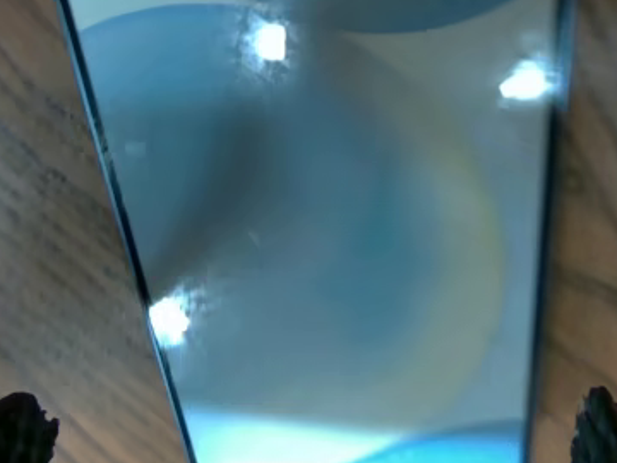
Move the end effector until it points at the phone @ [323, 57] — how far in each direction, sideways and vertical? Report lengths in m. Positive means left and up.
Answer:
(-0.002, 0.058)
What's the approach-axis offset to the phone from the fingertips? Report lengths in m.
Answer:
0.018
